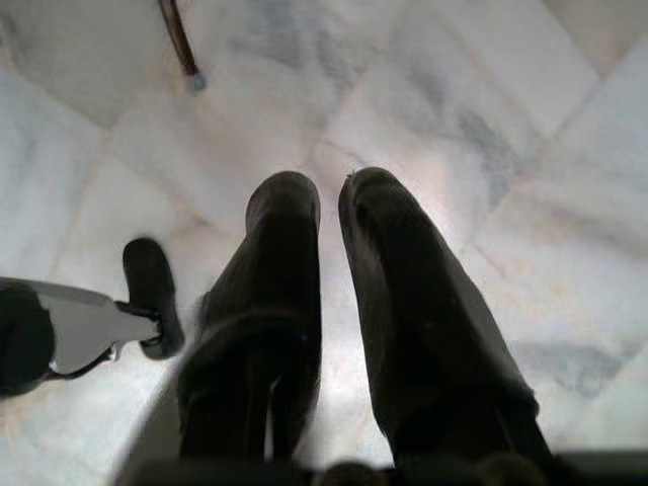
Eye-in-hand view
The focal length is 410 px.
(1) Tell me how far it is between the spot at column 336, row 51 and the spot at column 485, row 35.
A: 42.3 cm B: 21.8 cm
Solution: B
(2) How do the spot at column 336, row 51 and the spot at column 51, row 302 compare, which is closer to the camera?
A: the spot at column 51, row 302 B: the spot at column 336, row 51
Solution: A
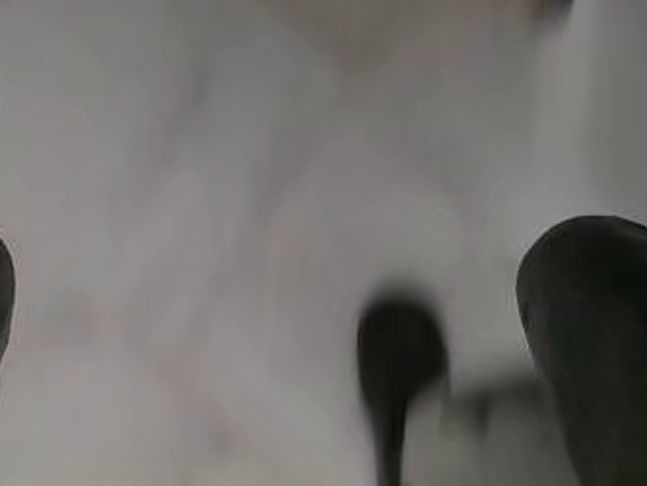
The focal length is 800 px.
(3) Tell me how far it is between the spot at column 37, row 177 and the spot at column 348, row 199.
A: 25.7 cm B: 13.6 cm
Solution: A
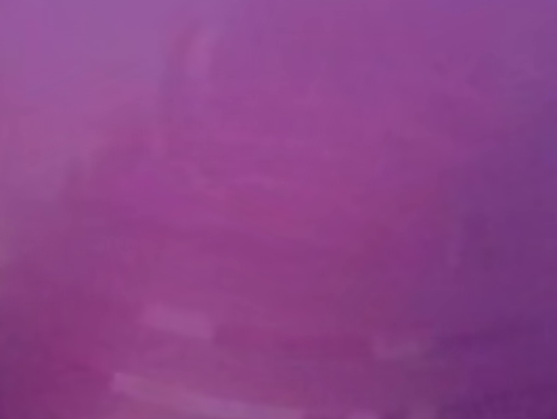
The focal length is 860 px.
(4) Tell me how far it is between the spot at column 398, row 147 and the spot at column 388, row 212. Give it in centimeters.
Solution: 0.4 cm.
